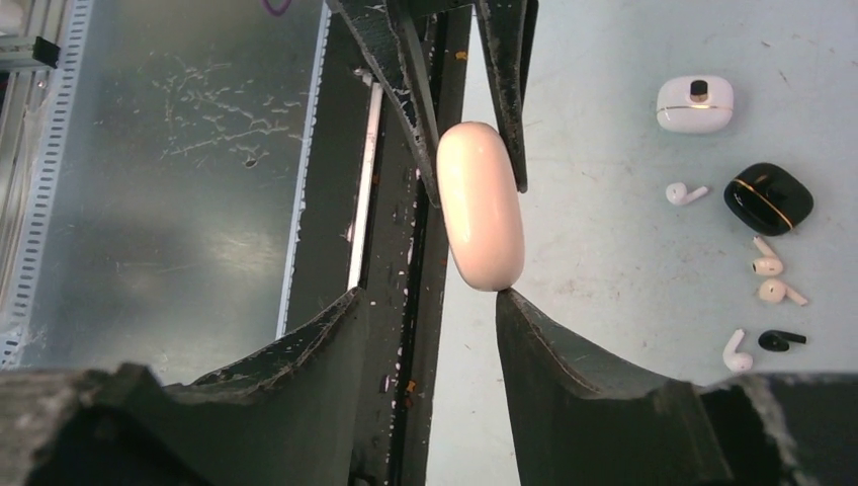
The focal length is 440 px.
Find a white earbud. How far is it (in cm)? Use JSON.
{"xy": [677, 194], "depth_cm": 34.1}
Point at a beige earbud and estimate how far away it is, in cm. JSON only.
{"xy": [776, 289], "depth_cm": 31.7}
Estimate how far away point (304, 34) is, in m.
0.46
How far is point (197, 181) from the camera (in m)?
0.47
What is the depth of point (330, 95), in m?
0.44
